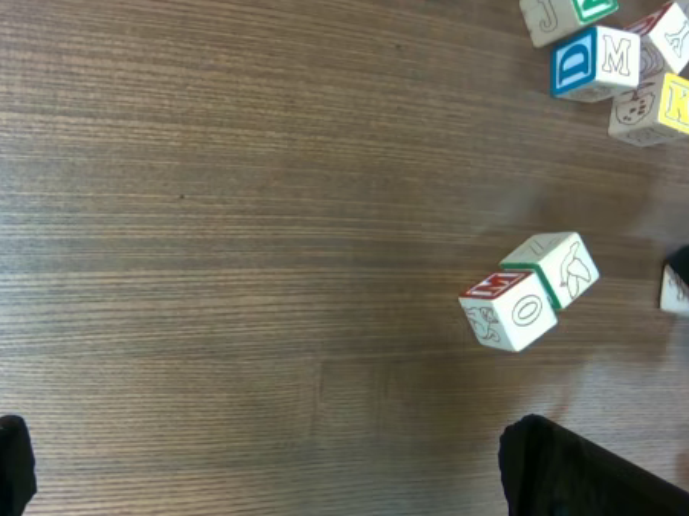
To aim at the top cube seen at column 558, row 16, where should the TCP go, across and up or down?
A) right: 15.3 cm, then down: 7.7 cm B) left: 15.3 cm, then up: 7.7 cm C) left: 15.3 cm, then down: 7.7 cm D) right: 15.3 cm, then up: 7.7 cm
D) right: 15.3 cm, then up: 7.7 cm
How far does the TCP still need to travel forward to reach the level of the top cube seen at column 558, row 16?
A) 7.2 cm B) 12.8 cm C) 22.8 cm
C) 22.8 cm
